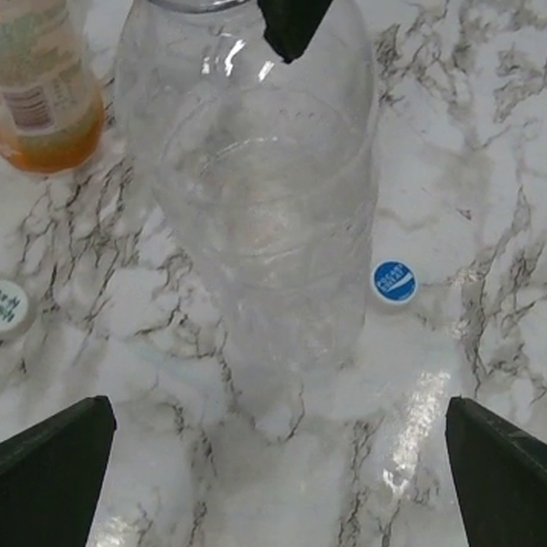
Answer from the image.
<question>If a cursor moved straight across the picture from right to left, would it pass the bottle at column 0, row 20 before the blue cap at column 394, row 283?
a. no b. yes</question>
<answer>a. no</answer>
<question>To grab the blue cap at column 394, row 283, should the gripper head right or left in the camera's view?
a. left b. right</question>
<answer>b. right</answer>
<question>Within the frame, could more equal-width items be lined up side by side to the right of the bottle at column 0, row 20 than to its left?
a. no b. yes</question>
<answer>b. yes</answer>
